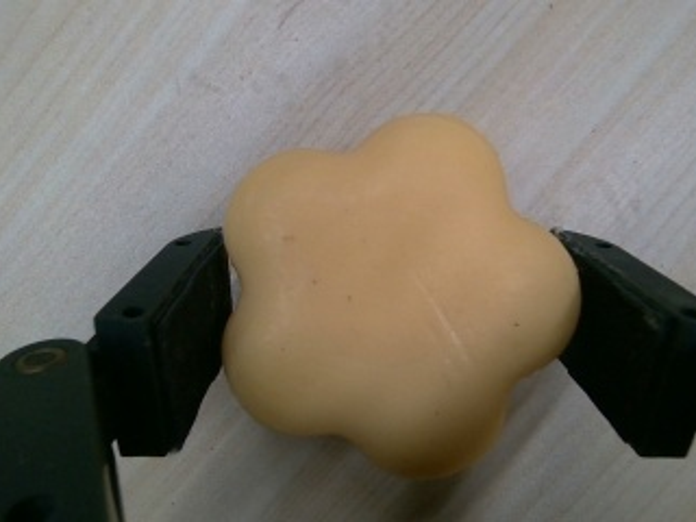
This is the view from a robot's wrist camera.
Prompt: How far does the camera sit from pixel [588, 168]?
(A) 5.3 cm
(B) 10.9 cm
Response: (B) 10.9 cm

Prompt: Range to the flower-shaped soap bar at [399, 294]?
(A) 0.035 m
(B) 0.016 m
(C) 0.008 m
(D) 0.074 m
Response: (D) 0.074 m

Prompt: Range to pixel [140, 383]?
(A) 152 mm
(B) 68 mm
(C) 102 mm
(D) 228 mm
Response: (B) 68 mm

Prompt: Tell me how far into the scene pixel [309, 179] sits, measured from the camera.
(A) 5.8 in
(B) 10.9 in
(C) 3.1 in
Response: (C) 3.1 in

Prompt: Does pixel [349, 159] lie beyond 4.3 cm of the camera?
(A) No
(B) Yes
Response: (B) Yes

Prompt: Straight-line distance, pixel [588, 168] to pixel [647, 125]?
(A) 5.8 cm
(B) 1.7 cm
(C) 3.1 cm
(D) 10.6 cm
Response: (B) 1.7 cm

